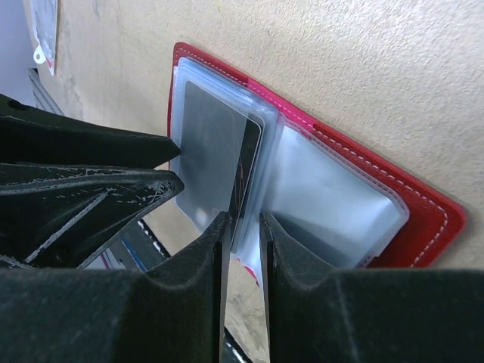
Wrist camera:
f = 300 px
<question>Is 6.5 centimeters more than the distance from the fingertips to the small red folding card holder at pixel (435, 222)?</question>
<answer>no</answer>
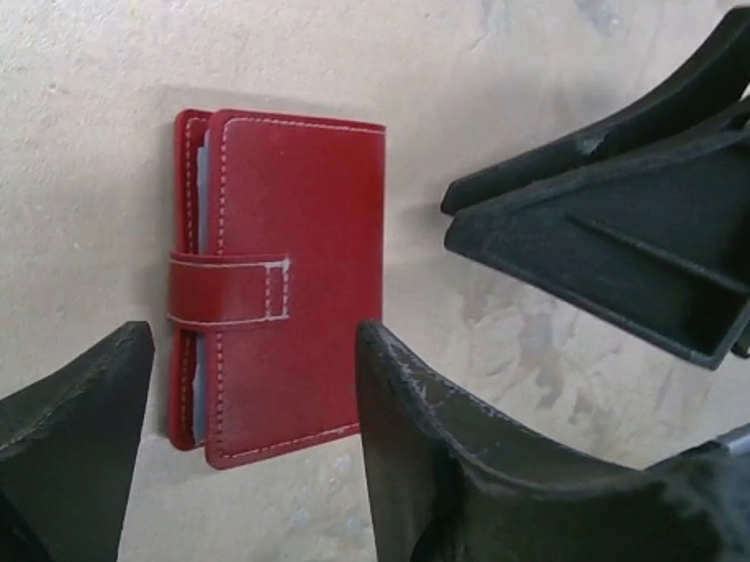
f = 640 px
<question>Is 2 centimeters more than the distance from the fingertips to the small red folding card holder at pixel (272, 272)?</question>
<answer>no</answer>
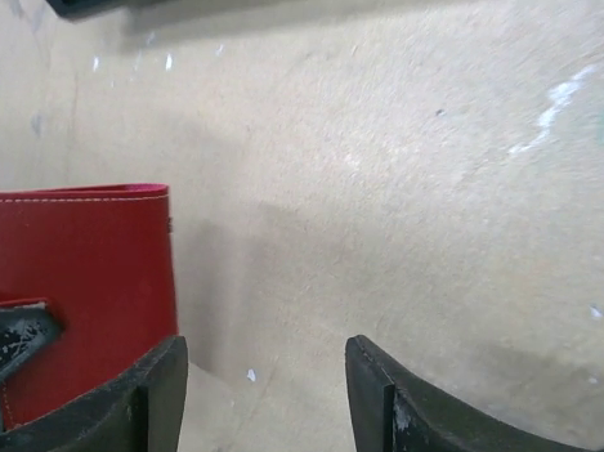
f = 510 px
<question>Is 4 centimeters more than the distance from the fingertips to the small red folding card holder at pixel (85, 253)?</question>
<answer>no</answer>
